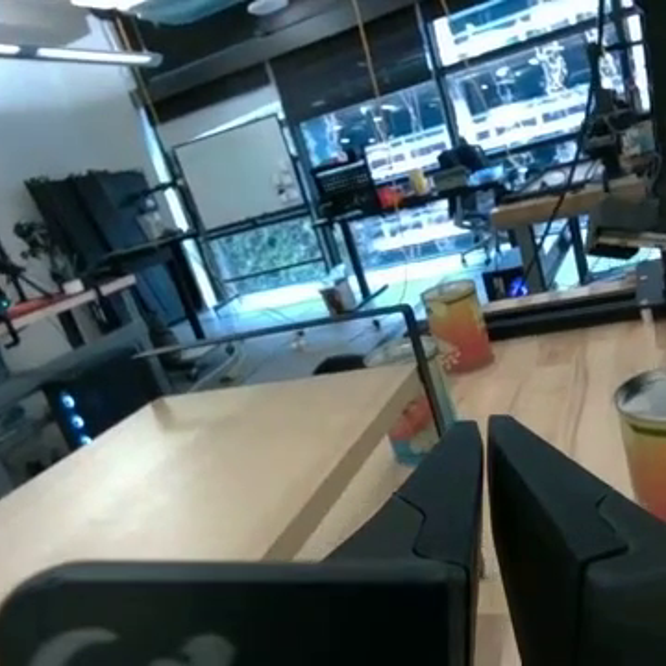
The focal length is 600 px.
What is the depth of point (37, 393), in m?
3.237
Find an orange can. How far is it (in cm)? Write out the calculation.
Pixel: (448, 298)
Endpoints: (446, 283), (469, 371)
Span in pixels = sqrt((469 - 446)^2 + (371 - 283)^2) = 91 px
Actual span: about 10.7 cm
Depth = focal length * actual span / span in pixels = 600 * 10.7 / 91 = 70.5 cm
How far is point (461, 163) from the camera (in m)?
3.979
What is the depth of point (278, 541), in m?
0.202
